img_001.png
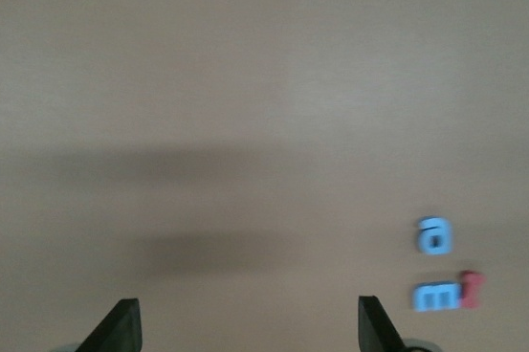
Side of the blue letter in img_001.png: right.
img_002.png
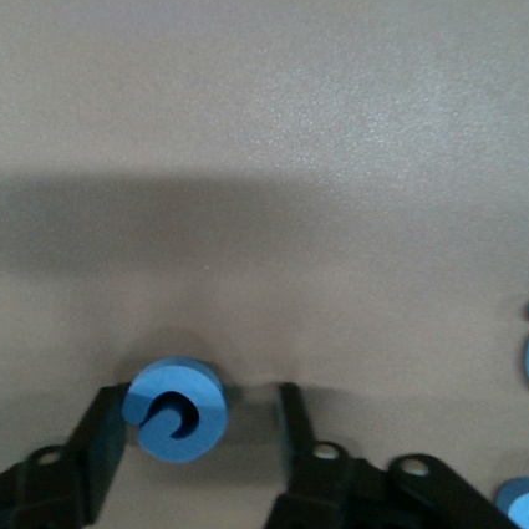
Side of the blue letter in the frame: left.
